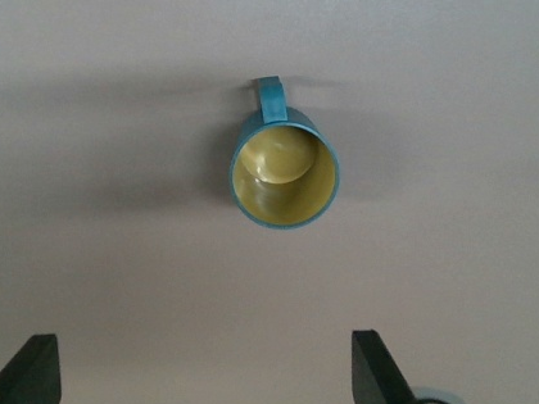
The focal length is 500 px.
(1) Operator question: how far should I jog the arm left/right and up/down to center on the cup in inches? Number only. Positive means left and down.
Solution: -2.1, -0.4
(2) How far to go forward till I'm level with the cup in inches? Number only.
Solution: 11.6
